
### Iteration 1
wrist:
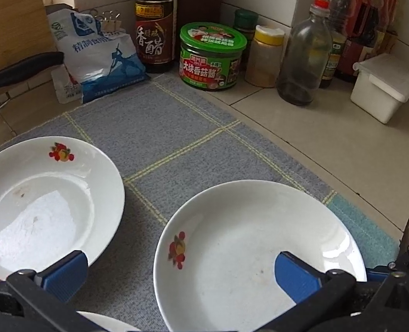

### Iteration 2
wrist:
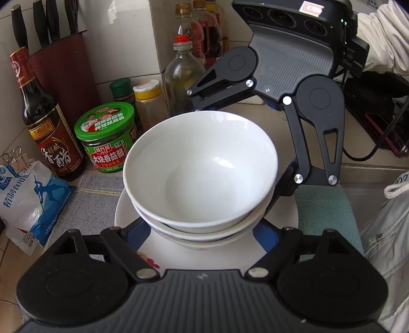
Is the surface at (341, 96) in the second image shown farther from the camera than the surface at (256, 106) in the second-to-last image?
No

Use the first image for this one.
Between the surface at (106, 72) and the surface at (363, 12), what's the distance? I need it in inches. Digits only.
19.2

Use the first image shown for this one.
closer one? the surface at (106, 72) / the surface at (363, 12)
surface at (106, 72)

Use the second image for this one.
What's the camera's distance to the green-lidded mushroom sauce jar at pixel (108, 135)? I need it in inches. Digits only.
9.5

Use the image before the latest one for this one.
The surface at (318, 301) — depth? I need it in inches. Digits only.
2.9

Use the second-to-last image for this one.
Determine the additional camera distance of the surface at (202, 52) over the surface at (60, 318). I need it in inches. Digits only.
13.1

